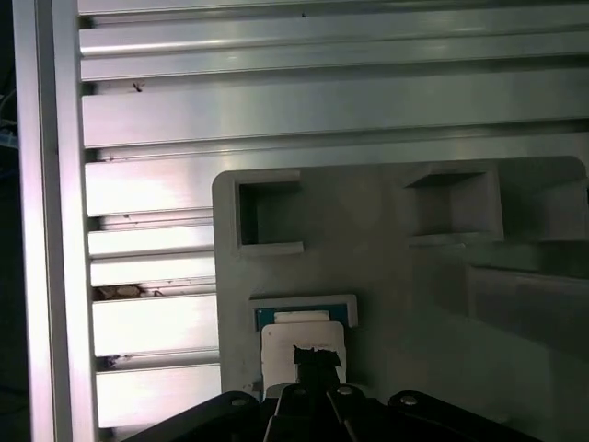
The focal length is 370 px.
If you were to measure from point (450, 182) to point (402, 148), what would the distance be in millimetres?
35

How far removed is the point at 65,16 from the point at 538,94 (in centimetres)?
28.5

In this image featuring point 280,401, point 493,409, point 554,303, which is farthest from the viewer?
point 493,409

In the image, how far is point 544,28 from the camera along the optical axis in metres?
0.220

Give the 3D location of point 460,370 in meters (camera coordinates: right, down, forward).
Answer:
(0.095, 0.081, 0.204)

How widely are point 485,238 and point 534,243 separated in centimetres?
6.4

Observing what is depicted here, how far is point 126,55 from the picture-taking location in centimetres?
21.3

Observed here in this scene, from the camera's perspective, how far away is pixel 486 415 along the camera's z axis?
0.668ft

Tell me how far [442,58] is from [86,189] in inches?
8.82

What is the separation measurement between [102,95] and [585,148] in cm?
28.9

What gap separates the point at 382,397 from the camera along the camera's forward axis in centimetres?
20.2

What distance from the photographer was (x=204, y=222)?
0.211 m

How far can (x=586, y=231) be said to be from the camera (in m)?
0.169

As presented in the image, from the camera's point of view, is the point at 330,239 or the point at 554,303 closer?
the point at 554,303

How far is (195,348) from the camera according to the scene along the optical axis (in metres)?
0.206

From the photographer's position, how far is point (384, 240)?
0.205 metres

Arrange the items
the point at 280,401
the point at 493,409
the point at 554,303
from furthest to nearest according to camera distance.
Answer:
the point at 493,409, the point at 554,303, the point at 280,401

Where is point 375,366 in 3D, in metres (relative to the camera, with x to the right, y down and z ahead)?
(0.046, 0.078, 0.203)

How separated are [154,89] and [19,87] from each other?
7.6cm

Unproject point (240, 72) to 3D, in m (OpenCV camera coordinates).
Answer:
(-0.031, -0.091, 0.214)

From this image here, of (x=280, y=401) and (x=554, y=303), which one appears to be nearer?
(x=280, y=401)

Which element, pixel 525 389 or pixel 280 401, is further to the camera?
pixel 525 389

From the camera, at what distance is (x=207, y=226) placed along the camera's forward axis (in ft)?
0.686
